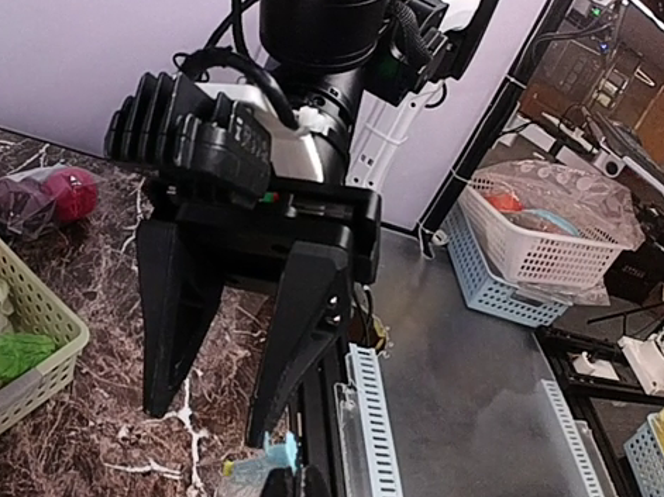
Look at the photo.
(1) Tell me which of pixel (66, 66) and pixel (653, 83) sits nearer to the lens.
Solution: pixel (66, 66)
